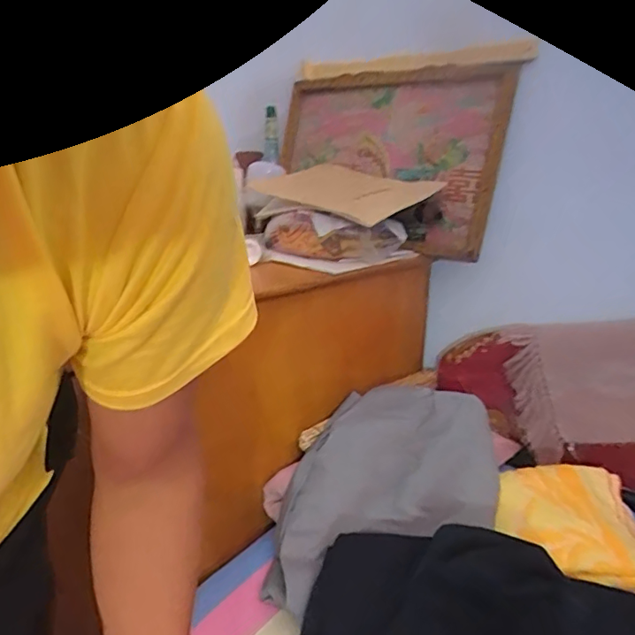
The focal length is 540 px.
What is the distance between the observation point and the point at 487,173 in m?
0.768

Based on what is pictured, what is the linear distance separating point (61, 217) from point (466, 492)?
53.7cm

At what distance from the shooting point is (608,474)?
672mm

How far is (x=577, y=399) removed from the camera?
2.565 ft

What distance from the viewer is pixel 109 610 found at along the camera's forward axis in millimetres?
360

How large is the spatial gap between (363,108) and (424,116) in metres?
0.130

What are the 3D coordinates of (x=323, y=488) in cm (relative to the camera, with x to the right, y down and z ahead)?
(0.7, 20.1, 63.7)

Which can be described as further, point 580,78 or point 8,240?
point 580,78

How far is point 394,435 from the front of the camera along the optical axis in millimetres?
679

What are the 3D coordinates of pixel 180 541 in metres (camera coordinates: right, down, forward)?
(-0.093, 0.152, 0.368)

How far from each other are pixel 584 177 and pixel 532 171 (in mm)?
176

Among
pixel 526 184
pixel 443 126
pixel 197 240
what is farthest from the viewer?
pixel 443 126

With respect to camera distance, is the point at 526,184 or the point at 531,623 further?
the point at 526,184

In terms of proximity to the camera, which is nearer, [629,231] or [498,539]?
[629,231]

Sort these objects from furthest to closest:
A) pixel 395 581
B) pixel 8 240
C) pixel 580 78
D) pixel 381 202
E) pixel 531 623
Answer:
pixel 381 202 → pixel 580 78 → pixel 395 581 → pixel 531 623 → pixel 8 240

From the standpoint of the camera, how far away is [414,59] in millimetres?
863

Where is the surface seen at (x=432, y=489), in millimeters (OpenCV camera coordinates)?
(131, 195, 615)

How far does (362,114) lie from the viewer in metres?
0.928

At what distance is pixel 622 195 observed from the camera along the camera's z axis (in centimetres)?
37.7

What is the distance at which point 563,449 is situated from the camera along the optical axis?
74.5 cm

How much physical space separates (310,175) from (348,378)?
40.9 cm

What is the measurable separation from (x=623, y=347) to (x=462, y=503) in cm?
30.4

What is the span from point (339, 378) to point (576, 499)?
32.8 cm
